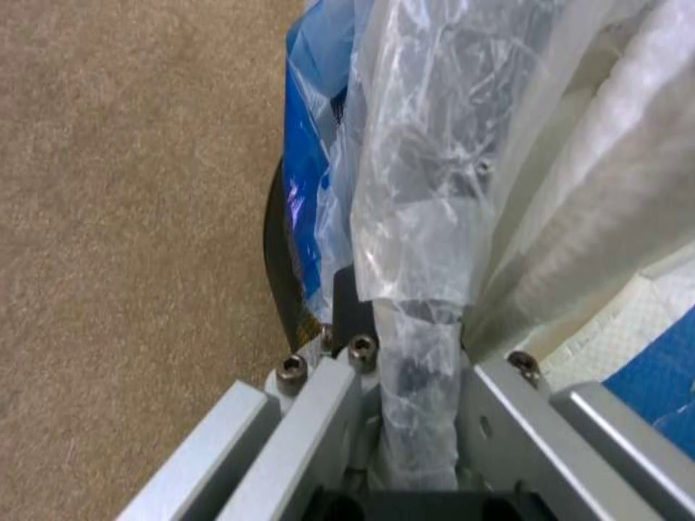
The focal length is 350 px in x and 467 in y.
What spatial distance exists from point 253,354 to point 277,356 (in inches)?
0.94

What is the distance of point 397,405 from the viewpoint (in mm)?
93

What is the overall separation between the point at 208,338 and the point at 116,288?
0.084m

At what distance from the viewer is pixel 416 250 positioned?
3.69 inches

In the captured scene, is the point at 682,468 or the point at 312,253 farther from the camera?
the point at 312,253

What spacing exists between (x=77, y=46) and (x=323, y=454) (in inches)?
16.57

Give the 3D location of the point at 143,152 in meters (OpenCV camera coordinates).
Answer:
(-0.198, -0.082, 0.343)

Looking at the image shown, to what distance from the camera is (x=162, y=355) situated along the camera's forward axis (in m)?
0.308

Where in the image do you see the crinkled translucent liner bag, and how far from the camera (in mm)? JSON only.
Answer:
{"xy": [420, 217], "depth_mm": 94}

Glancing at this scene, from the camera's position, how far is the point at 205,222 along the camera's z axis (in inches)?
13.76

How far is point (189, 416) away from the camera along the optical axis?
0.305 m

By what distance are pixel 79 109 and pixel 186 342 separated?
196 mm

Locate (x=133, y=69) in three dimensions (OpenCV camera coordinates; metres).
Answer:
(-0.218, -0.151, 0.359)

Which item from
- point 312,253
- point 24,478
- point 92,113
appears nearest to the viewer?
point 312,253

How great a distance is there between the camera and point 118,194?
0.325 metres

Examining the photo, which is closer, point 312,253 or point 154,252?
point 312,253

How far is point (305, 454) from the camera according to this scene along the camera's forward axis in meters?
0.067

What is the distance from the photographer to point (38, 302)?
0.282 m
